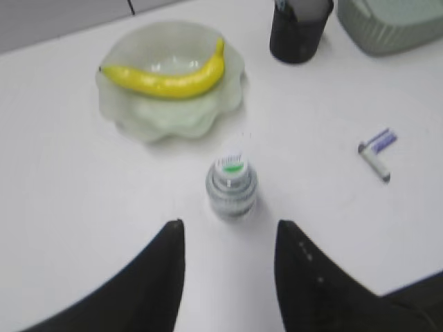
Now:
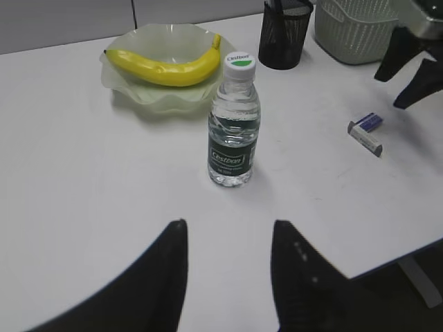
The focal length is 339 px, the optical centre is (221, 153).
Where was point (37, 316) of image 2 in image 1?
out of view
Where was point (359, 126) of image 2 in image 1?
[370, 148]
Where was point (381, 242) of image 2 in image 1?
[368, 285]
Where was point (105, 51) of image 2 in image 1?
[100, 69]
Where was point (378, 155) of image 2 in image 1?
[386, 182]
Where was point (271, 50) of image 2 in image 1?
[284, 45]
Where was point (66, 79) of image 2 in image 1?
[66, 87]
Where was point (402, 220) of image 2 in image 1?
[394, 261]
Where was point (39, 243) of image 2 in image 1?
[69, 286]
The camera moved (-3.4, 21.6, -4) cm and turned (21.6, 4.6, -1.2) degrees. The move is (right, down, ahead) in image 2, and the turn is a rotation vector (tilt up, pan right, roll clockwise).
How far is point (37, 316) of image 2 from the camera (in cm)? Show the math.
In image 1: out of view, so can't triangulate
Depth by eye ~ 32.4 cm
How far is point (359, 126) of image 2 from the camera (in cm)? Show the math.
In image 1: (370, 148)
Lens distortion: small
Without the rotation = (370, 148) rotated by (-21.6, -4.6, 1.2) degrees = (346, 283)
Parallax in y = 283 - 126 = 157 px
Pixels from centre = 283 - 153 = 130 px
Depth = (focal length * move down - pixels from centre * move ahead) / parallax = (339 * 21.6 - 130 * (-4)) / 157 = (7322.4 - (-520)) / 157 = 7842.4 / 157 = 50.0 cm
